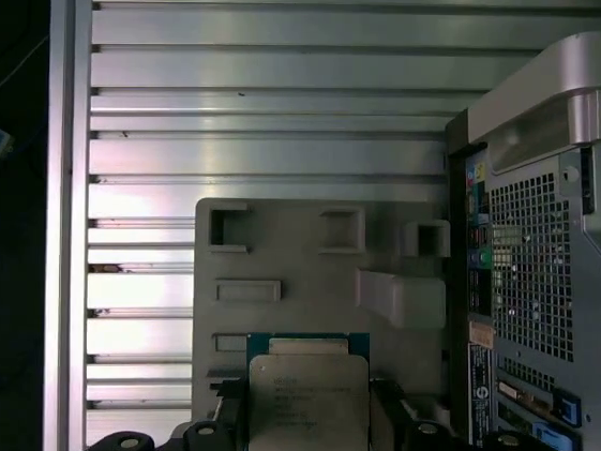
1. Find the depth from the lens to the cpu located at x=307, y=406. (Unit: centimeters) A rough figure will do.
14
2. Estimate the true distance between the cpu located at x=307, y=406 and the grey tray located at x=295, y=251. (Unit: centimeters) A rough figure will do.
23
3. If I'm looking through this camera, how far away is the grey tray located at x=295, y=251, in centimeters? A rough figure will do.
37
